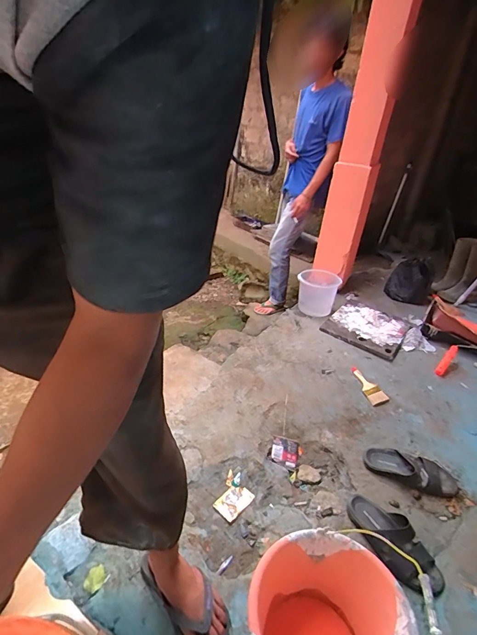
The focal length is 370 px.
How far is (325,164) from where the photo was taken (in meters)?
1.946

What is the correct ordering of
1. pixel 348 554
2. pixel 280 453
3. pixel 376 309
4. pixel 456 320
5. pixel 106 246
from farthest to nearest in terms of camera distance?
pixel 376 309 > pixel 456 320 > pixel 280 453 > pixel 348 554 > pixel 106 246

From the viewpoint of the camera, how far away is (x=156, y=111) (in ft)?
0.511

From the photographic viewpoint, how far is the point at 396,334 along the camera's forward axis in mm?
1644

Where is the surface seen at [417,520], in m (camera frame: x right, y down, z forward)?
(0.472, 0.537, 0.973)

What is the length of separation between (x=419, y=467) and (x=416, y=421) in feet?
0.745

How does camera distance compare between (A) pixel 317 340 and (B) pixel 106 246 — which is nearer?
(B) pixel 106 246

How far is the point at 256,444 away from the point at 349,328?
2.545 feet

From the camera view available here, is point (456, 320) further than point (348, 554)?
Yes

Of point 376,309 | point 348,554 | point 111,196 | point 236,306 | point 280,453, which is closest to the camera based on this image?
point 111,196

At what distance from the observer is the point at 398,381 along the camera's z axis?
141.7 centimetres

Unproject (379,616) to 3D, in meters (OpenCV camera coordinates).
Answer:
(0.263, 0.557, 0.685)

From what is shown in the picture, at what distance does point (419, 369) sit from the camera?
1.485m

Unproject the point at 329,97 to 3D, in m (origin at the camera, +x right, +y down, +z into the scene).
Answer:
(0.502, -1.218, 2.037)

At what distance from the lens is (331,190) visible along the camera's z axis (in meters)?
1.870

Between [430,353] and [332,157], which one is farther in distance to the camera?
[332,157]

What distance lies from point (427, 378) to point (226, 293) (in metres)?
1.624

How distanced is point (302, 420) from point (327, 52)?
226.8 cm

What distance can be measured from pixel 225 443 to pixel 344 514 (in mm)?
395

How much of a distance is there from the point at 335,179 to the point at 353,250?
40.3 cm

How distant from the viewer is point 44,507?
28.6 centimetres

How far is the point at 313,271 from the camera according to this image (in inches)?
74.93

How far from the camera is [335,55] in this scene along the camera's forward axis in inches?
89.44
